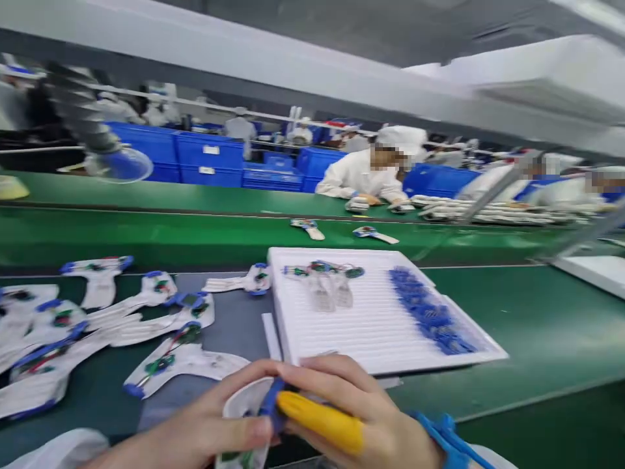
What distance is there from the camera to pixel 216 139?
164.0cm

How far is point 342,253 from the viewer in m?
0.57

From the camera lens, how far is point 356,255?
0.58 metres

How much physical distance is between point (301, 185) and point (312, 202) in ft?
3.38

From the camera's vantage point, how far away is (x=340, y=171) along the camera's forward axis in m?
1.22

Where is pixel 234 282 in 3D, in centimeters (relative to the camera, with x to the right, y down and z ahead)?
(-16.9, 14.0, 41.4)

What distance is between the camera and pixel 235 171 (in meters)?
1.85

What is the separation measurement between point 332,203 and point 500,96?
92.9 centimetres

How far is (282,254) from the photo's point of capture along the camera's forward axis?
1.626 ft

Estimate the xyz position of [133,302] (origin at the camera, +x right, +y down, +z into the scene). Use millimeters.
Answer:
(-324, 163, 312)

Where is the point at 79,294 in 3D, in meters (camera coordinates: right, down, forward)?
(-0.423, 0.146, 0.297)

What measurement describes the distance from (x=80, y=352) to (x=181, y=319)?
0.13 metres

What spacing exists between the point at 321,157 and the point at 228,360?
2.06m

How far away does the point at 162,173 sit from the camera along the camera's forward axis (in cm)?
163.1

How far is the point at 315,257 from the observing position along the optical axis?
52.8 centimetres

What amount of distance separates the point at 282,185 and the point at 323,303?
6.299ft

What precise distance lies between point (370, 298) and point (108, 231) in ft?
3.42

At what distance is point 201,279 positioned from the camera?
40.1 centimetres
